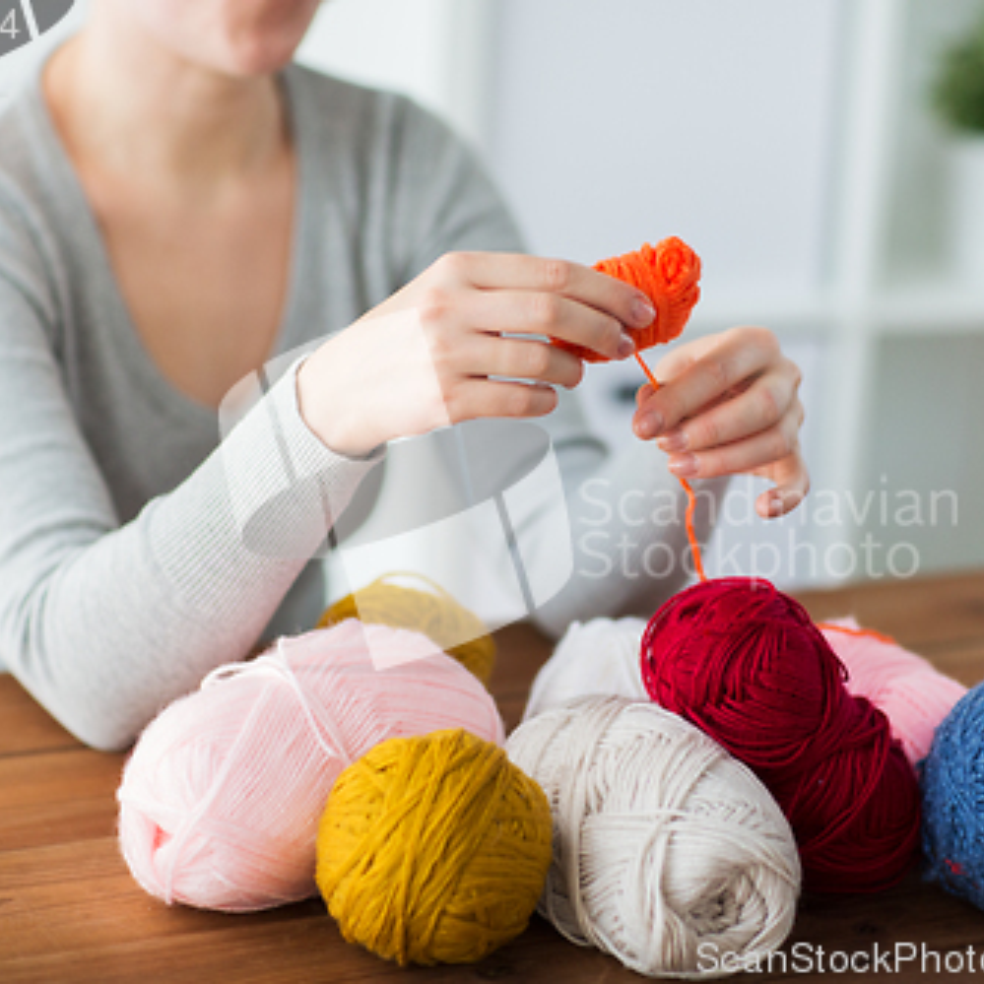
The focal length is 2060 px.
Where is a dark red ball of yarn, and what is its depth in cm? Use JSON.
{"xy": [790, 725], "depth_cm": 81.1}
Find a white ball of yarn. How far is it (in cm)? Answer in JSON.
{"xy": [657, 840], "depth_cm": 77.7}
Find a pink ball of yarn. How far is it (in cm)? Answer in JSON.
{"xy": [279, 760], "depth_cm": 80.6}
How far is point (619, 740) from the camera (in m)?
0.806
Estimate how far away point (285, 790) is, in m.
0.803
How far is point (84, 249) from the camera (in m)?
1.075
